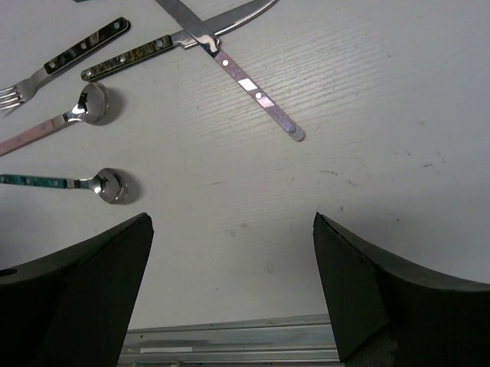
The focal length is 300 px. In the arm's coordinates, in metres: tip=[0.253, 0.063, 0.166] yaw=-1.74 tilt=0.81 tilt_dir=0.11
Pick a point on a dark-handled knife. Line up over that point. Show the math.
Dark-handled knife: at (232, 19)
Going straight down, the gripper lands at: (282, 187)
Gap right in the picture ≈ -0.050 m
Gap up in the picture ≈ 0.162 m
Picture right, in the arm's axes = (cos(yaw), sin(yaw)) = (cos(-1.74), sin(-1.74)) = (-0.168, -0.986)
Picture up, in the arm's axes = (-sin(yaw), cos(yaw)) = (0.986, -0.168)
Move = gap right × picture right + gap up × picture up = -0.050 × (-0.168, -0.986) + 0.162 × (0.986, -0.168) = (0.168, 0.022) m
Goal = tip + move = (0.253, 0.063) + (0.168, 0.022) = (0.421, 0.085) m
Distance to move = √(0.168² + 0.022²) = 0.169 m
Lined up before moving (within 0.02 m)? 0.169 ≥ 0.02, so no
